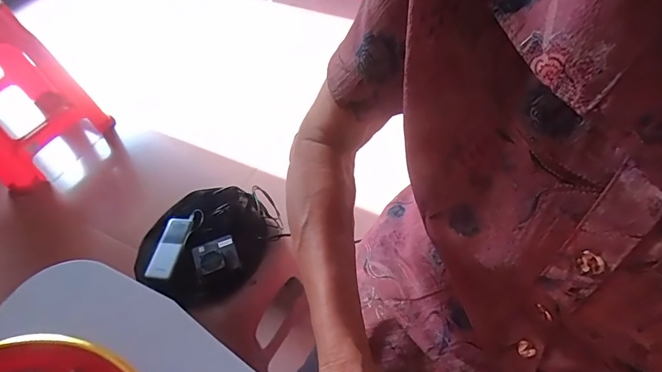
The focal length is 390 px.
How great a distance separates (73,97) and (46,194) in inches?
16.93

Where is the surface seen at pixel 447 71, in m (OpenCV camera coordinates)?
(0.071, -0.070, 0.240)

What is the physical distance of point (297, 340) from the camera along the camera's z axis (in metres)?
0.957

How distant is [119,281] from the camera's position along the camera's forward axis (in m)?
0.323

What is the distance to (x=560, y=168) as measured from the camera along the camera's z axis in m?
0.218

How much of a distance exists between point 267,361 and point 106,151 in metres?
1.165

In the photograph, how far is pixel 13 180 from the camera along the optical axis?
134.2 cm

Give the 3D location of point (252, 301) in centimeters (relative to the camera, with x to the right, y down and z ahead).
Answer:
(-16.2, 23.8, 80.9)

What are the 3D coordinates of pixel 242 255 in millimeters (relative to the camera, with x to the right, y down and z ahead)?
(-168, 133, 748)

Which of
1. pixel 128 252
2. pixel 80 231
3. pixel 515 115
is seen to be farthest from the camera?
pixel 80 231

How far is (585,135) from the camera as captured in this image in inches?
7.90

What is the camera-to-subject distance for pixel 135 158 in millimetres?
1572

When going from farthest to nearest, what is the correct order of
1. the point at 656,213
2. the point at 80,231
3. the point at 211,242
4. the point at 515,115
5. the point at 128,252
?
the point at 80,231 → the point at 128,252 → the point at 211,242 → the point at 515,115 → the point at 656,213

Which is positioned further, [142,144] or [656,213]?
[142,144]

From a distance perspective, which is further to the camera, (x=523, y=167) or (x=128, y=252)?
(x=128, y=252)

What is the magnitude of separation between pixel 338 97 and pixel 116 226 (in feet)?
4.920

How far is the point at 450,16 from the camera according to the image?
22.4 cm

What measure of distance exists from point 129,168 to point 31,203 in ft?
1.123

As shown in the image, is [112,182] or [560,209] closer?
[560,209]

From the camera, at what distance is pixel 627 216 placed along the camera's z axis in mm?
204

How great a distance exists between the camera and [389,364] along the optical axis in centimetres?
41.1

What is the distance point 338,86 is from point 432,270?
8.70 inches
